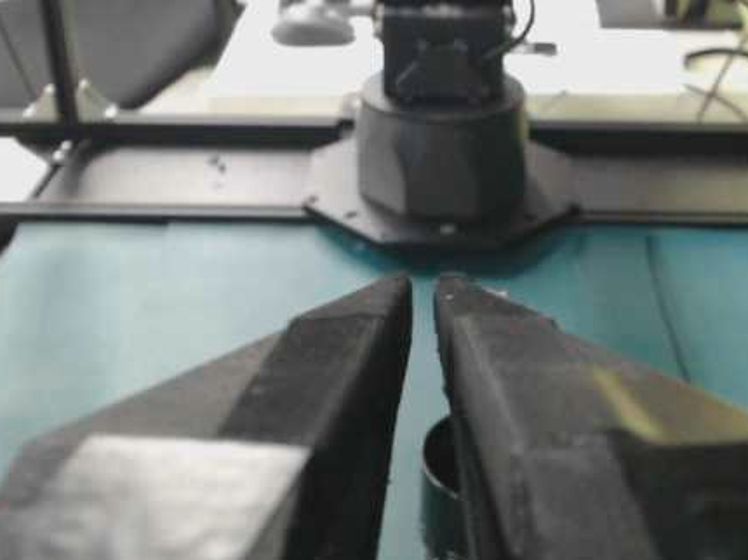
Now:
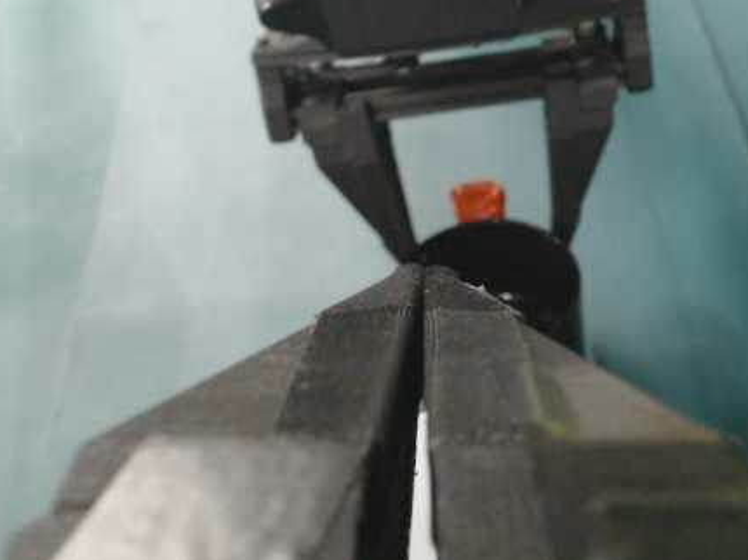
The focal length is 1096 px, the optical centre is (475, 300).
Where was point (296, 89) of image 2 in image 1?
hidden
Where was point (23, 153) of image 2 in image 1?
[4, 409]
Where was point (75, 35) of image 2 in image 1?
[78, 301]
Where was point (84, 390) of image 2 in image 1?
out of view
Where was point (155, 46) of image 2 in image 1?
[155, 323]
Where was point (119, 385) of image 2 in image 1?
out of view
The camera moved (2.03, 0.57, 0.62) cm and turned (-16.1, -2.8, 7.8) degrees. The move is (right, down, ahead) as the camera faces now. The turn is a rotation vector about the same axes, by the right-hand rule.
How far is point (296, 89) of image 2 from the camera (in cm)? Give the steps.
Same point in image 1: hidden, so can't triangulate
Depth ≈ 37.4 cm
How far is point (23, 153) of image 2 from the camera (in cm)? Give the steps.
Same point in image 1: (4, 409)
Lens distortion: small
Without the rotation = (4, 409) rotated by (16.1, 2.8, -7.8) degrees = (63, 159)
Shift in x = 63 − 23 = 40 px
Pixels from centre = 63 − 475 = -412 px
Depth = (focal length × move right − pixels from centre × move ahead) / shift = (1096 × 2.03 − (-412) × 0.62) / 40 = (2224.88 − (-255.44)) / 40 = 2480.32 / 40 = 62.0 cm
